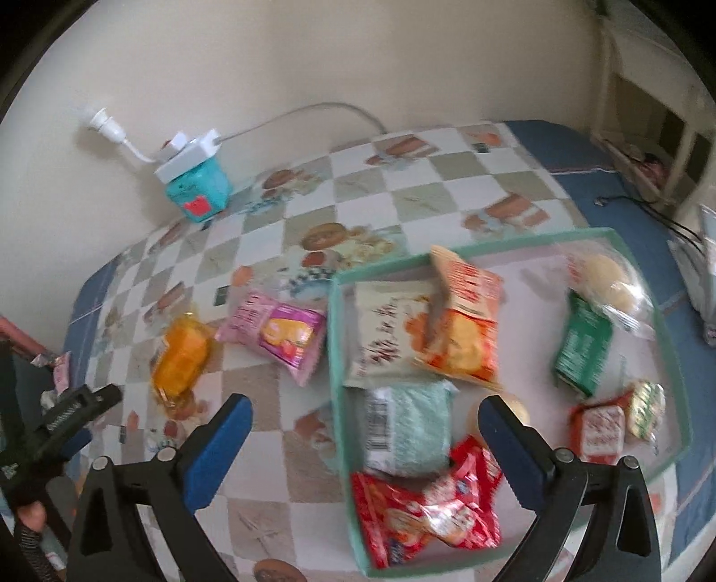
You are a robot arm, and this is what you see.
Prompt: The spot at 391,237 and the spot at 444,404: which one is nearer to the camera? Reply in plain English.
Response: The spot at 444,404 is the nearer one.

Prompt: how far away is the spot at 346,240 from the camera in this shot
Reply in plain English.
Response: 285 millimeters from the camera.

Prompt: Camera-to-spot at 380,111 range? Reply in plain English.
Response: The depth is 348 millimeters.

Prompt: How far is the spot at 402,157 from me, looking through this camera? Reply in plain English.
Response: It's 337 millimeters away.

Prompt: If I drew a straight line from the spot at 346,240 to the spot at 139,389, how long would it be? Reply in plain English.
Response: Roughly 326 millimeters in a straight line.

Prompt: what is distance of the spot at 421,468 to the camera
Reply in plain English.
Response: 148 millimeters, roughly.

